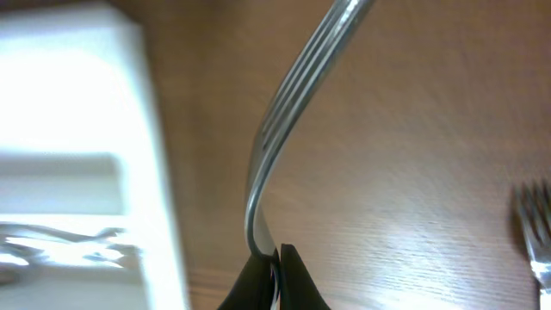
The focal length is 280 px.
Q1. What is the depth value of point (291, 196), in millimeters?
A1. 202 millimeters.

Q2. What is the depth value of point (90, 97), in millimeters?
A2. 203 millimeters.

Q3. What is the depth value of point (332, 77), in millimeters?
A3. 177 millimeters.

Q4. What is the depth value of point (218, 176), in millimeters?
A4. 207 millimeters.

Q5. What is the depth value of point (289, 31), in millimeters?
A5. 174 millimeters.

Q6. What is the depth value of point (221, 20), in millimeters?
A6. 178 millimeters.

